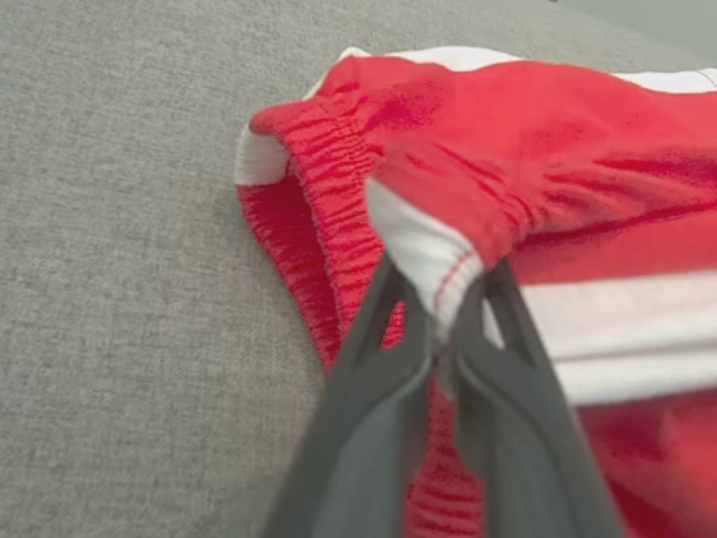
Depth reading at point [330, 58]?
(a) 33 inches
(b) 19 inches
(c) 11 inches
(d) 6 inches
c
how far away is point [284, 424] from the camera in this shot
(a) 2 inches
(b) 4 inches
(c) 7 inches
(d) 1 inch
c
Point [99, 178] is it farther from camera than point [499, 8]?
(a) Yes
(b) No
b
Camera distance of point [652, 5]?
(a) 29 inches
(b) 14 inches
a
